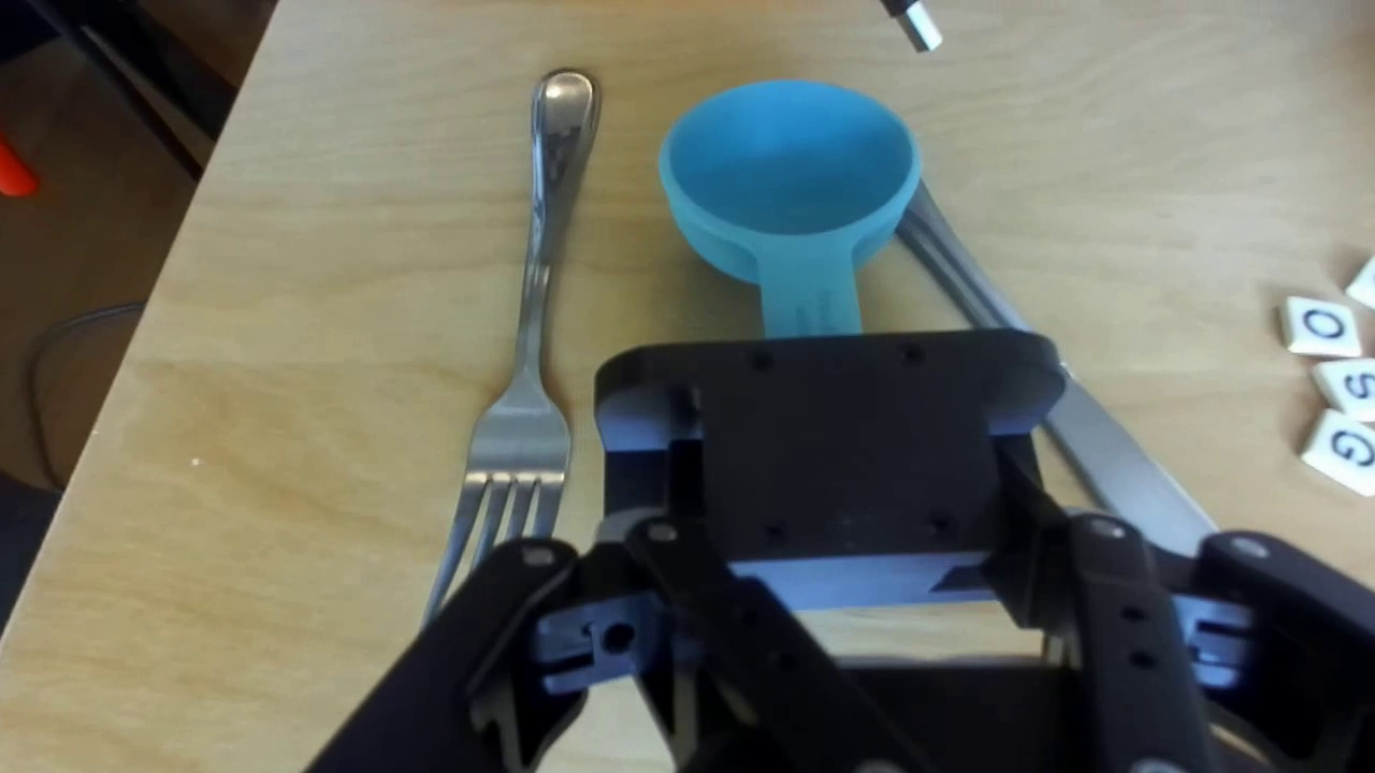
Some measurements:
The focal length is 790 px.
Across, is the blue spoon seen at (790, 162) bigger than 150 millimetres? no
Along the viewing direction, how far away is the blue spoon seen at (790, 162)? It's roughly 23.6 centimetres from the lens.
